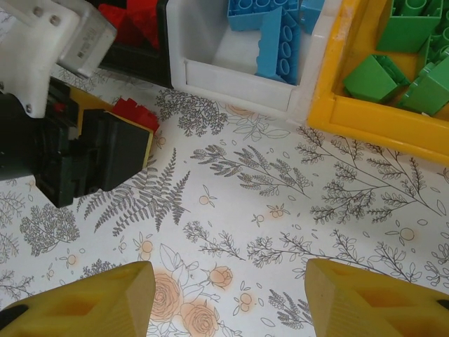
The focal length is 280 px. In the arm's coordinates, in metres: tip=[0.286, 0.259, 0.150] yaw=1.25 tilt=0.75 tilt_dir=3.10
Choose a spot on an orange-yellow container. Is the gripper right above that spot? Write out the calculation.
Orange-yellow container: at (379, 119)
Where the gripper would land: (271, 257)
Offset right in the picture ≈ 0.081 m
Offset up in the picture ≈ 0.088 m
Picture right, in the arm's axes = (cos(yaw), sin(yaw)) = (cos(1.25), sin(1.25)) = (0.315, 0.949)
Picture up, in the arm's axes = (-sin(yaw), cos(yaw)) = (-0.949, 0.315)
Move = offset right · picture right + offset up · picture up = 0.081 · (0.315, 0.949) + 0.088 · (-0.949, 0.315) = (-0.058, 0.105) m
New position = tip + move = (0.286, 0.259) + (-0.058, 0.105) = (0.228, 0.364) m
Distance to move = √((-0.058)² + 0.105²) = 0.120 m
Lined up (within 0.02 m)? 0.120 ≥ 0.02, so no
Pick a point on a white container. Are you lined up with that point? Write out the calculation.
White container: at (238, 81)
Where the gripper would land: (271, 257)
Offset right in the picture ≈ -0.011 m
Offset up in the picture ≈ 0.132 m
Picture right, in the arm's axes = (cos(yaw), sin(yaw)) = (cos(1.25), sin(1.25)) = (0.315, 0.949)
Picture up, in the arm's axes = (-sin(yaw), cos(yaw)) = (-0.949, 0.315)
Move = offset right · picture right + offset up · picture up = -0.011 · (0.315, 0.949) + 0.132 · (-0.949, 0.315) = (-0.129, 0.031) m
New position = tip + move = (0.286, 0.259) + (-0.129, 0.031) = (0.157, 0.290) m
Distance to move = √((-0.129)² + 0.031²) = 0.133 m
Lined up (within 0.02 m)? 0.133 ≥ 0.02, so no
